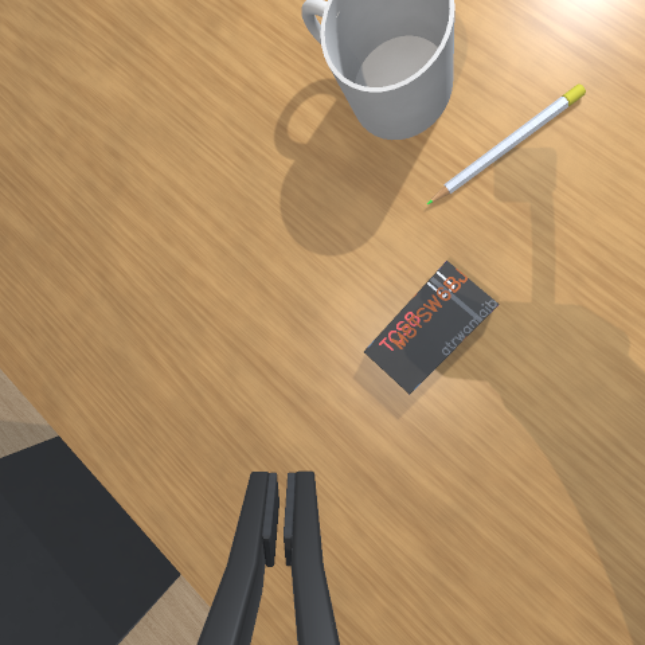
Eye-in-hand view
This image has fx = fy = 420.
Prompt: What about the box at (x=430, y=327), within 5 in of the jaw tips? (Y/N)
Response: N

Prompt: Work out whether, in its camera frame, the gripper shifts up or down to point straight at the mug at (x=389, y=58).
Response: That's a move up.

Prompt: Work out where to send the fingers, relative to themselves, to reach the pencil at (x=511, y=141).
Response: About 6.6 in right, 1.9 in up and 11.5 in forward.

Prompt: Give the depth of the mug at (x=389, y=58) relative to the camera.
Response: Around 14.4 in.

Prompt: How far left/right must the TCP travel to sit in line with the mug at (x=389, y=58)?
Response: It's 2.9 in right.

